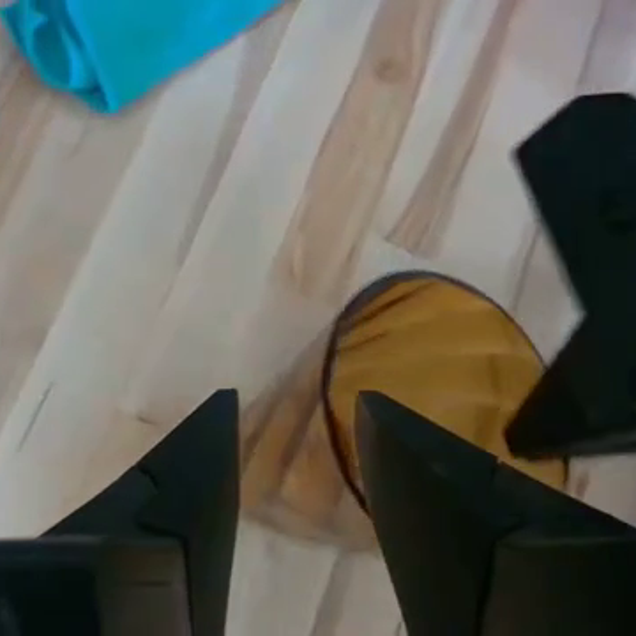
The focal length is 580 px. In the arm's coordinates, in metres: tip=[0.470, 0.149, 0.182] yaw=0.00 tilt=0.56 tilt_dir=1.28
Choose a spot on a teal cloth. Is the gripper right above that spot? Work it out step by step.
Teal cloth: at (105, 46)
Spot straight below the gripper: (211, 422)
Gap right in the picture ≈ -0.061 m
Gap up in the picture ≈ 0.187 m
Picture right, in the arm's axes = (cos(yaw), sin(yaw)) = (cos(0.00), sin(0.00)) = (1.000, 0.000)
Picture up, in the arm's axes = (-sin(yaw), cos(yaw)) = (0.000, 1.000)
Move = gap right · picture right + gap up · picture up = -0.061 · (1.000, 0.000) + 0.187 · (0.000, 1.000) = (-0.061, 0.187) m
Target = tip + move = (0.470, 0.149) + (-0.061, 0.187) = (0.409, 0.336) m
Length of the move = √((-0.061)² + 0.187²) = 0.197 m
Lined up (within 0.02 m)? 0.197 ≥ 0.02, so no
